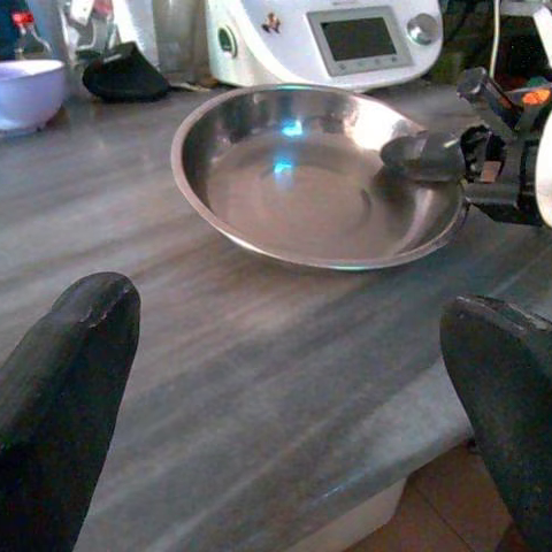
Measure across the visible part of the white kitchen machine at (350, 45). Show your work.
Physical size ~ 28.5 cm
Edge pixels: (208, 45), (441, 45)
Size in pixels = 441 - 208 = 233 px
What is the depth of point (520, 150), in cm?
20.8
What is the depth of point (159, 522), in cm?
12.8
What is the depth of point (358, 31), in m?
0.520
